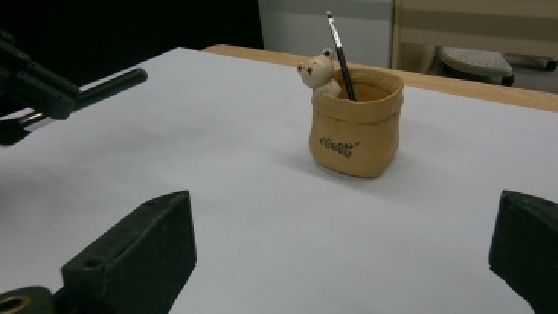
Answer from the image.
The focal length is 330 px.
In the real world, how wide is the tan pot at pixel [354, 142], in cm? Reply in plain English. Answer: A gripper closing on the tan pot at pixel [354, 142] needs an opening of about 7.4 cm.
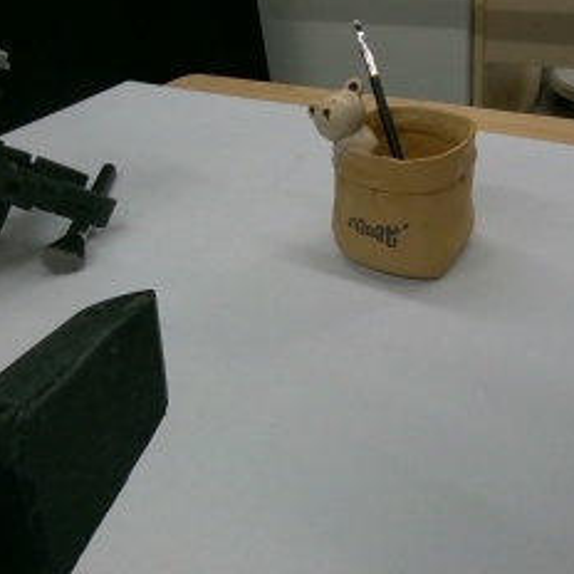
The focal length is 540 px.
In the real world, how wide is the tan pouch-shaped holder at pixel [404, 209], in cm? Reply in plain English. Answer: A gripper closing on the tan pouch-shaped holder at pixel [404, 209] needs an opening of about 7.6 cm.
